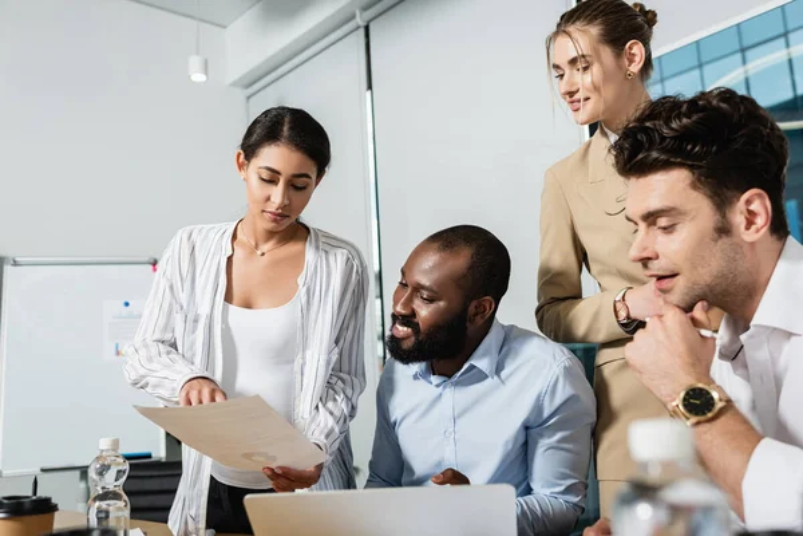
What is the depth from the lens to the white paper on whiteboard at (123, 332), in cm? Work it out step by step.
Edges: (120, 299), (120, 357)
Actual size across the line of sight ≈ 30.8 cm
Size in the image = 357 - 299 = 58 px
Focal length ≈ 780 px
Depth = focal length × actual size / size in the image = 780 × 30.8 / 58 = 414.2 cm
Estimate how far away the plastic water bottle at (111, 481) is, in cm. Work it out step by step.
Edges: (108, 437), (108, 528)
Actual size across the line of sight ≈ 17.0 cm
Size in the image = 528 - 437 = 91 px
Depth = focal length × actual size / size in the image = 780 × 17.0 / 91 = 145.7 cm
